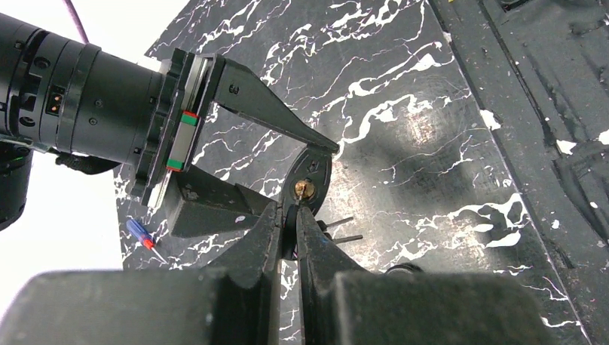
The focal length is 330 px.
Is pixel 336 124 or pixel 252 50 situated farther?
pixel 252 50

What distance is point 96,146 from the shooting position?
0.540 feet

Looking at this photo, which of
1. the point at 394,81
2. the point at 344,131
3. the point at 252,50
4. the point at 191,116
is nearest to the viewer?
the point at 191,116

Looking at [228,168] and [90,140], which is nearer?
[90,140]

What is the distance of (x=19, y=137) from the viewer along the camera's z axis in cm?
15.4

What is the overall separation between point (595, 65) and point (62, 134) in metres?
0.356

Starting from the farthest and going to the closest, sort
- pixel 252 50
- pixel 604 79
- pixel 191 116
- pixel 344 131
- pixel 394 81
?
1. pixel 252 50
2. pixel 344 131
3. pixel 394 81
4. pixel 604 79
5. pixel 191 116

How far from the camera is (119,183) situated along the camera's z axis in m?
0.705

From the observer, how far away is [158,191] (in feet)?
0.538

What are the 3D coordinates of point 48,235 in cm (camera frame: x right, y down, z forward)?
(-48.5, 12.0, 59.6)

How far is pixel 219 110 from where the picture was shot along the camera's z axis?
50.8 centimetres

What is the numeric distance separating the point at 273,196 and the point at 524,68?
29.7cm

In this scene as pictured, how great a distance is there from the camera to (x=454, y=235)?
0.974 ft

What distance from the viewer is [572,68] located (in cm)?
25.7

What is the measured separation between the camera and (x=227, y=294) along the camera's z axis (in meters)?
0.039

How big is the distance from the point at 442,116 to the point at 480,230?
108 millimetres

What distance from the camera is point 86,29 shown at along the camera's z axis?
0.618 metres

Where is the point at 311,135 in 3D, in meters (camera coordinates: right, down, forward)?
(0.004, -0.021, 0.182)

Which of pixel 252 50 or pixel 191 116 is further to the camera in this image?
pixel 252 50

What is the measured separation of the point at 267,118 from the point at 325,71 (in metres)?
0.248

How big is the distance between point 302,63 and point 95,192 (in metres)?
0.559

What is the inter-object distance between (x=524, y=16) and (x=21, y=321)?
0.359m

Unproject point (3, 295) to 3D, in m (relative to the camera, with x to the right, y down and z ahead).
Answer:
(-0.500, 0.204, 0.520)
